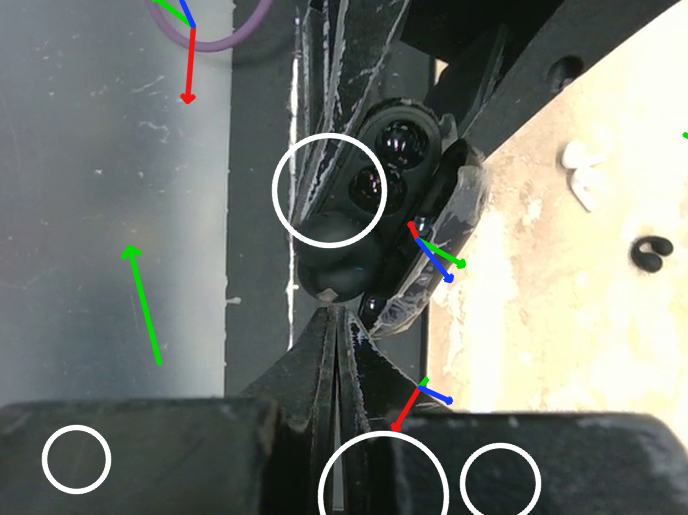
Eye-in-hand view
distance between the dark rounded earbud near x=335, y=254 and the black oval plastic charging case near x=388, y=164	29 mm
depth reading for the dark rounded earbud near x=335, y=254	139 mm
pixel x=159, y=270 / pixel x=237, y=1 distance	206 mm
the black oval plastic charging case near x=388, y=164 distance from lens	136 mm
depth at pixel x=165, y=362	369 mm
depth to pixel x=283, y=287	359 mm
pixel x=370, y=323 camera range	139 mm
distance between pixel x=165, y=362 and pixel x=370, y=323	277 mm
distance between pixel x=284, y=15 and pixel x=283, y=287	198 mm
